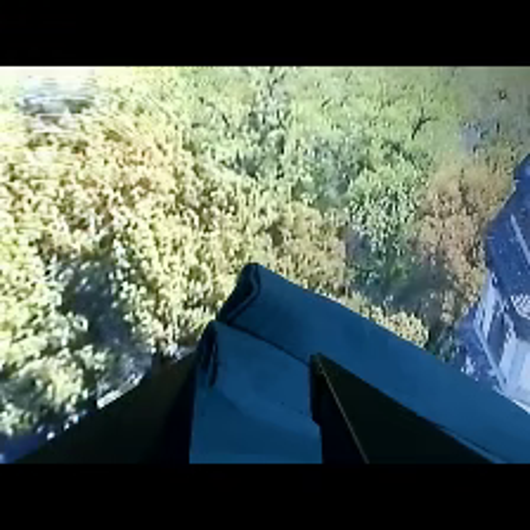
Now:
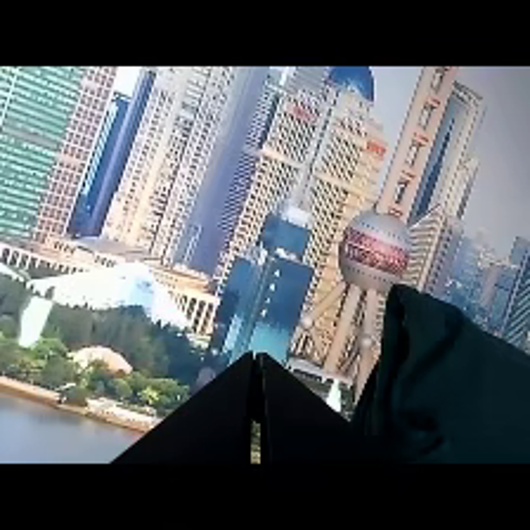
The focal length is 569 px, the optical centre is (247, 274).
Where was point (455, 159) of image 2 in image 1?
out of view
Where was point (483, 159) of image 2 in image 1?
out of view
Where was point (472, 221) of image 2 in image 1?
out of view
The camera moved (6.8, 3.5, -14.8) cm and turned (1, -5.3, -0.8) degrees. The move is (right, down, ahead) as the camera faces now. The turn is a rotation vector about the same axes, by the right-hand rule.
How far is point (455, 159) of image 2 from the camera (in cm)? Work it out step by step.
Same point in image 1: out of view, so can't triangulate
Estimated depth ≈ 49.5 cm
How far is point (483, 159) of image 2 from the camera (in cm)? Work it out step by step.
Same point in image 1: out of view, so can't triangulate
Estimated depth ≈ 50.6 cm
